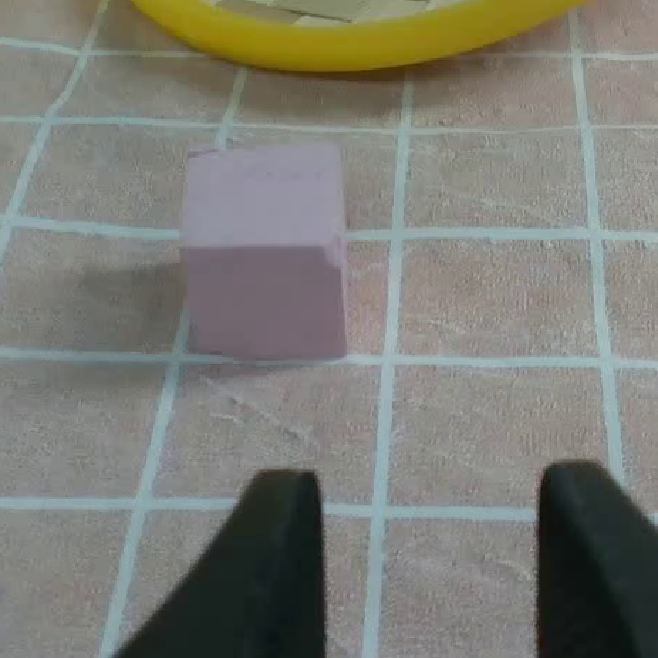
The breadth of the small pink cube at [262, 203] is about 3.4 centimeters.
